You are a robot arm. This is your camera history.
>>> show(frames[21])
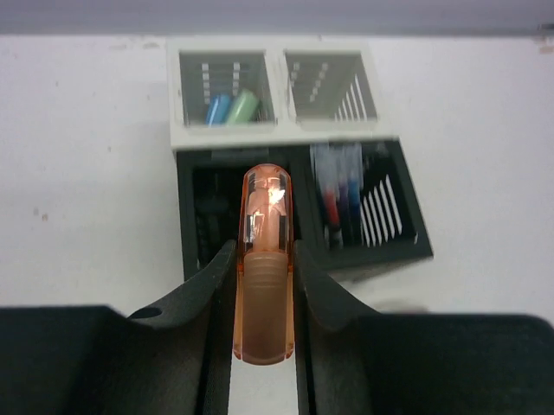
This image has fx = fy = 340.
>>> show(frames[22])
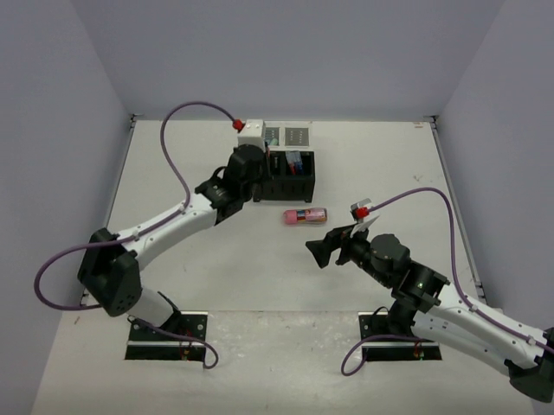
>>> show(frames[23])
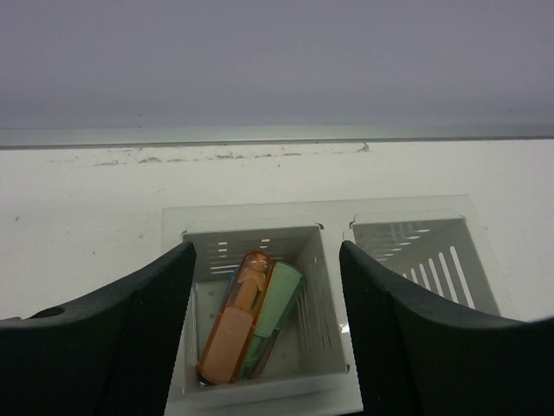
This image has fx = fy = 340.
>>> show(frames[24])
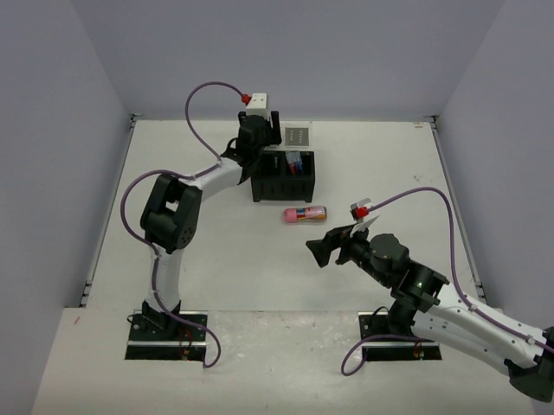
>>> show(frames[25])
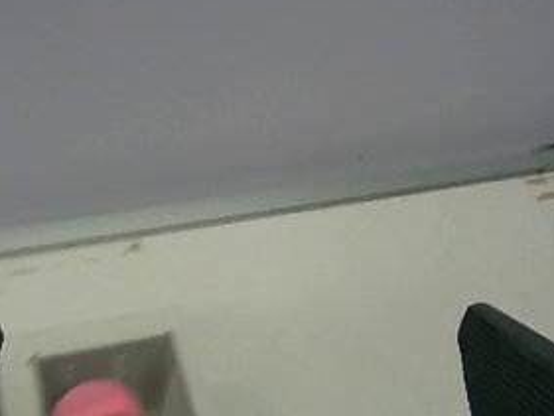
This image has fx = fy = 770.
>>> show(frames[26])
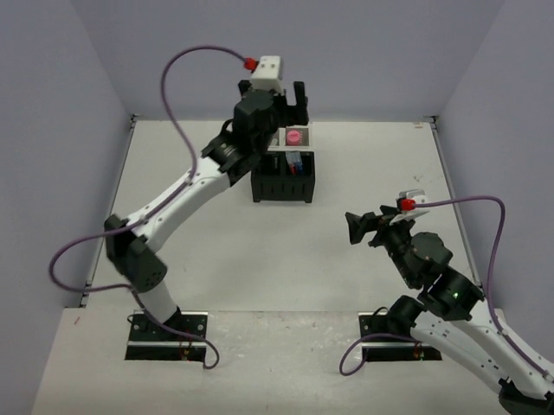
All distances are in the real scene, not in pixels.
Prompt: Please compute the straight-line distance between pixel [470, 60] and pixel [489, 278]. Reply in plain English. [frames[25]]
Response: The distance is about 0.186 m.

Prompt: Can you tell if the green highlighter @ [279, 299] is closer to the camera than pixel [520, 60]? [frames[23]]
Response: Yes.

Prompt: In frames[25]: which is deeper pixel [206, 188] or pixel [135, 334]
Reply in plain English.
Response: It would be pixel [206, 188].

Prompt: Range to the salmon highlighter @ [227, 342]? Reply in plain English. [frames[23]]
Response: It's about 0.189 m away.

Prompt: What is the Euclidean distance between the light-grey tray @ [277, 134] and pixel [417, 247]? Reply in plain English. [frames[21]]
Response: approx 0.141 m

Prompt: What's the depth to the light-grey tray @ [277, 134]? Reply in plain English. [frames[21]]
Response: Roughly 0.273 m.

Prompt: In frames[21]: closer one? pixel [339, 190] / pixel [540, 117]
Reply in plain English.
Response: Going with pixel [339, 190].

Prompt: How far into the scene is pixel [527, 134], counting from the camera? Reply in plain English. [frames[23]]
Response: I'd estimate 0.454 m.

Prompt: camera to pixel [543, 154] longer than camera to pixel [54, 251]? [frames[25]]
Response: Yes.

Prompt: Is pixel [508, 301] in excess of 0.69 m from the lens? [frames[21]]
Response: No.

